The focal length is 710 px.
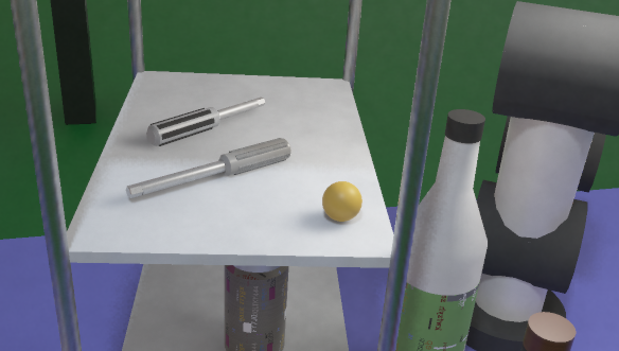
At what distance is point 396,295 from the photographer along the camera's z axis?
51.0 cm

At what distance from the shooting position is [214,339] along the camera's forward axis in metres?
0.753

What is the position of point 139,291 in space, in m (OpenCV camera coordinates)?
(-0.196, 0.133, 0.819)

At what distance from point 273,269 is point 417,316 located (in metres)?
0.142

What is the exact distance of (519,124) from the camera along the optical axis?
0.653m

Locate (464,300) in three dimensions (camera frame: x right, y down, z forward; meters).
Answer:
(0.137, 0.110, 0.622)

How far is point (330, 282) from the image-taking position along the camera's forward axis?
0.856m

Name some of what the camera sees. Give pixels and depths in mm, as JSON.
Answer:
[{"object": "screwdriver", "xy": [195, 122], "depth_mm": 652}, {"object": "bottle", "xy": [441, 278], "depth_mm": 604}, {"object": "jar", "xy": [254, 312], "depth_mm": 685}]

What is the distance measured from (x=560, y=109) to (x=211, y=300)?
0.433m

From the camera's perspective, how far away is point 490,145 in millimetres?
2874

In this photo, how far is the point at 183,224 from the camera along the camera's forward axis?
525 millimetres

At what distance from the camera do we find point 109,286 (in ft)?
2.748

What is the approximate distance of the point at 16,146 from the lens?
2.606 meters

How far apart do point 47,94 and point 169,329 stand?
1.295 feet
